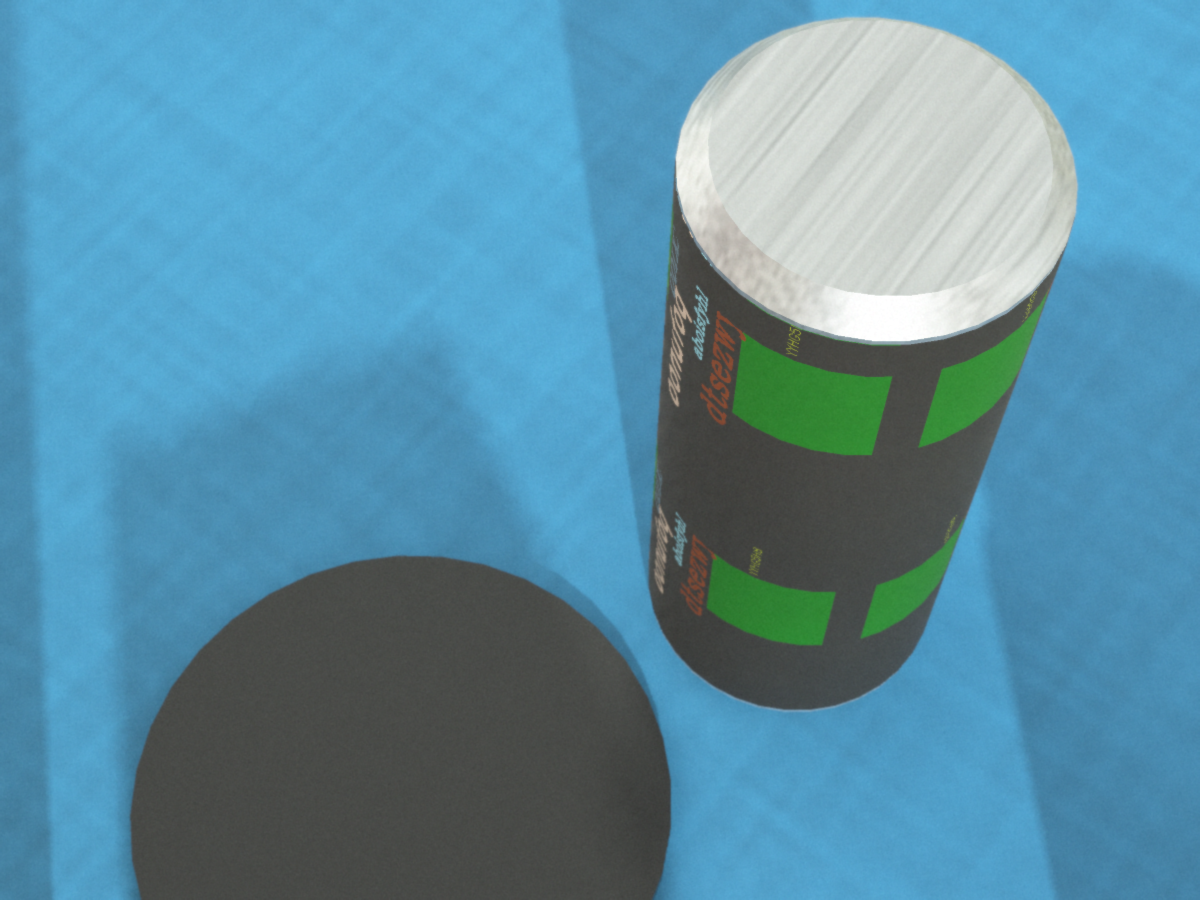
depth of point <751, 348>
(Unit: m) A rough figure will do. 0.26 metres
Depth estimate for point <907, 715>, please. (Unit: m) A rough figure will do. 0.36 metres
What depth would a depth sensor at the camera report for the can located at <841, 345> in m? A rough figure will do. 0.25 metres
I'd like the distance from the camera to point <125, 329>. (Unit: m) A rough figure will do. 0.40 metres
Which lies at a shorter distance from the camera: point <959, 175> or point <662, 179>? Point <959, 175>
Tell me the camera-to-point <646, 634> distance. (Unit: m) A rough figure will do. 0.37 metres
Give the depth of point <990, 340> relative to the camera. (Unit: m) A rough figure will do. 0.26 metres
